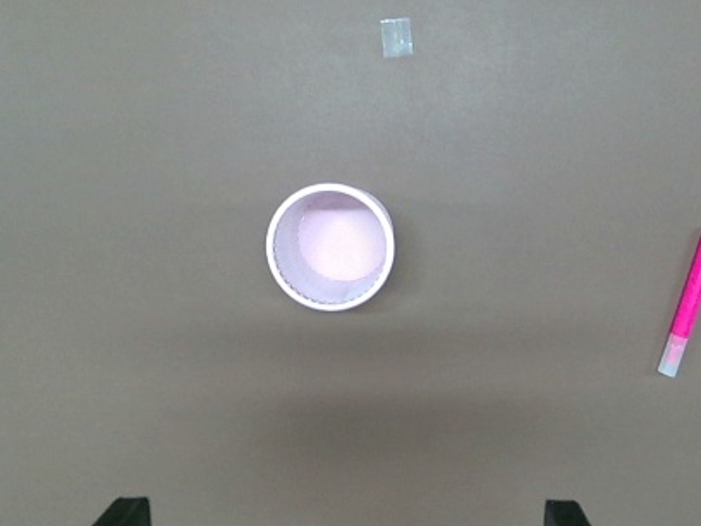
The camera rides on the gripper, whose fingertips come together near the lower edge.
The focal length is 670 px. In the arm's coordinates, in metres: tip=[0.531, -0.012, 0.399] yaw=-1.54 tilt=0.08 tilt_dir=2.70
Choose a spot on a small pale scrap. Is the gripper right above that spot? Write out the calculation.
Small pale scrap: at (396, 28)
Where the gripper would land: (397, 261)
Error right in the image ≈ 0.003 m
Error up in the image ≈ 0.190 m
Image right, in the arm's axes = (cos(yaw), sin(yaw)) = (cos(-1.54), sin(-1.54)) = (0.031, -1.000)
Image up, in the arm's axes = (-sin(yaw), cos(yaw)) = (1.000, 0.031)
Move = error right · image right + error up · image up = 0.003 · (0.031, -1.000) + 0.190 · (1.000, 0.031) = (0.190, 0.003) m
Target = tip + move = (0.531, -0.012) + (0.190, 0.003) = (0.721, -0.009) m
Length of the move = √(0.190² + 0.003²) = 0.190 m
Lined up (within 0.02 m)? 0.190 ≥ 0.02, so no
